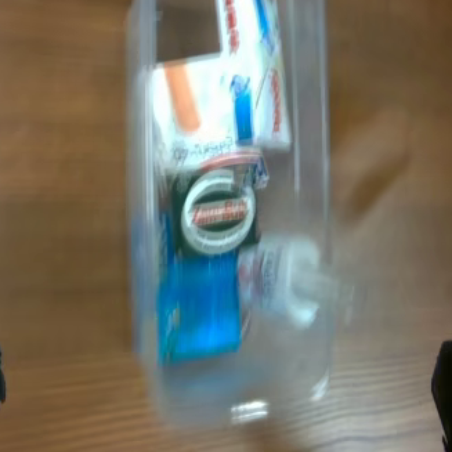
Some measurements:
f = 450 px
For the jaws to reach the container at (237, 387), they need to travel 1.6 centimetres right, 24.7 centimetres down and 21.3 centimetres forward.
